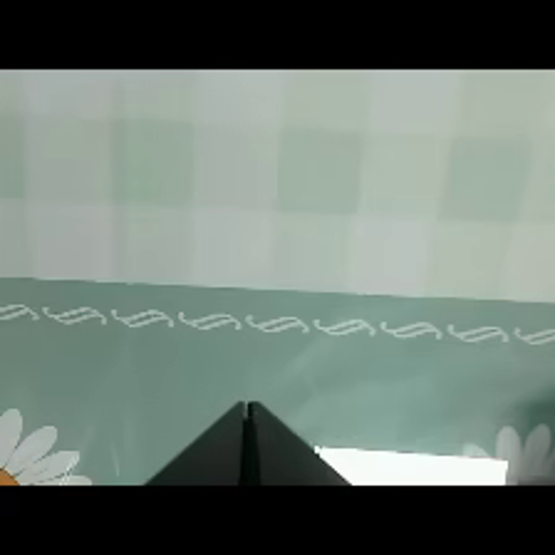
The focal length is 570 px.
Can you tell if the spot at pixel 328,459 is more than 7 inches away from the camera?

yes

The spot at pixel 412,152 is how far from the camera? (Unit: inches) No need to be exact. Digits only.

11

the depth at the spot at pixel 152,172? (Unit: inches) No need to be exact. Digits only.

11

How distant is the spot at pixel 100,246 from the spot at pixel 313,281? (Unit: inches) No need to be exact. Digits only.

5

